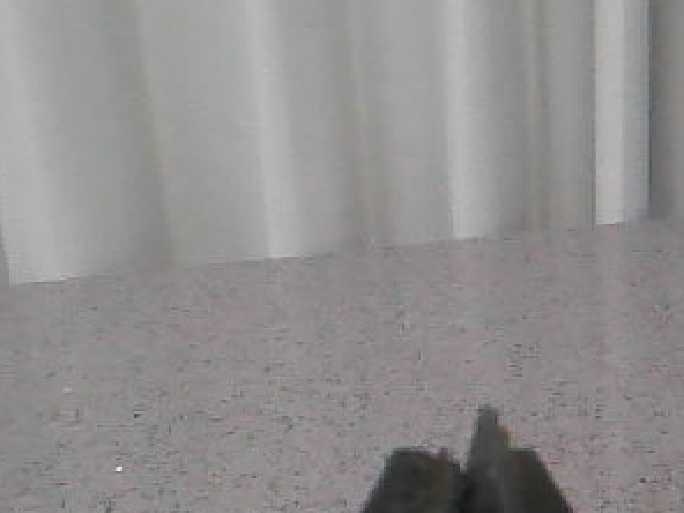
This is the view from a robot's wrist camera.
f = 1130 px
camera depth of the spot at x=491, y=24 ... 76.8 centimetres
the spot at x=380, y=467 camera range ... 52.0 centimetres
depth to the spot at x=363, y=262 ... 78.4 centimetres
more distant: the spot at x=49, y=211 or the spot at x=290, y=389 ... the spot at x=49, y=211
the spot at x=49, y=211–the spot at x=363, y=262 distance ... 21.3 centimetres
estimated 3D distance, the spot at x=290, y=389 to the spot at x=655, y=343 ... 20.1 centimetres
